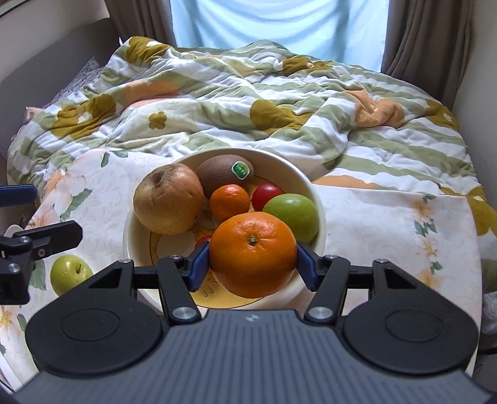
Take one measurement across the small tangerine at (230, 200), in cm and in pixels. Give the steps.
Actual span ≈ 3.7 cm
Edges: (210, 209), (247, 193)
Span in pixels = √((247 − 210)² + (209 − 193)²) = 40 px
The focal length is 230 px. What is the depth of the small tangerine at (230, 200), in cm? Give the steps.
Distance = focal length × actual span / span in pixels = 230 × 3.7 / 40 = 21.3 cm
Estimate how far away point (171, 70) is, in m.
0.732
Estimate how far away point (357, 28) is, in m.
0.945
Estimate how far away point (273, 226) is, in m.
0.123
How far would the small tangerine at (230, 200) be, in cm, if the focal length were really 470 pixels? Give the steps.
Distance = focal length × actual span / span in pixels = 470 × 3.7 / 40 = 43.5 cm
